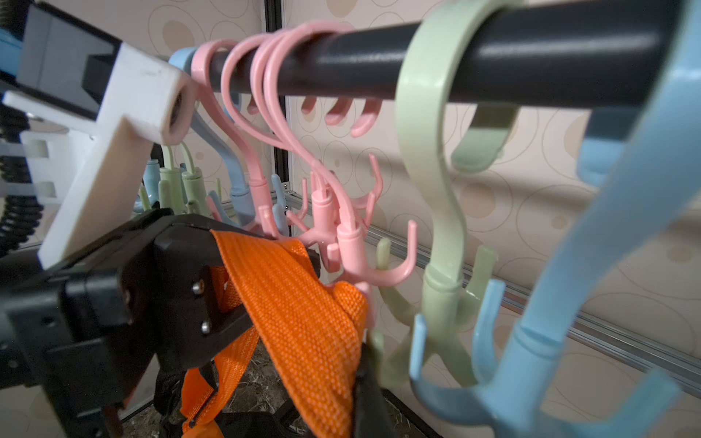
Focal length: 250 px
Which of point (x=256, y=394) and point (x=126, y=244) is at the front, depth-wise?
point (x=256, y=394)
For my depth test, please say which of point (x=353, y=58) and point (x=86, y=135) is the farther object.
point (x=86, y=135)
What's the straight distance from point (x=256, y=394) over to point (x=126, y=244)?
0.083 metres
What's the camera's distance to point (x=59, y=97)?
0.090 metres
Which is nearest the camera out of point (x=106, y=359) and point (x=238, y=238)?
point (x=106, y=359)
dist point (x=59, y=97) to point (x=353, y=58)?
0.109 metres
